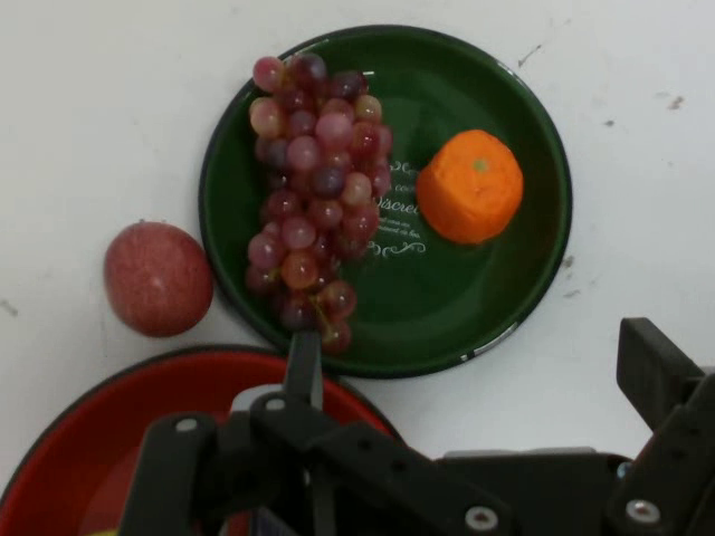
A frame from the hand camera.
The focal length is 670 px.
The orange is at a depth of 38 cm.
The red plate at (x=102, y=448) is at a depth of 38 cm.
The dark green plate at (x=469, y=303) is at a depth of 41 cm.
The red fruit is at a depth of 37 cm.
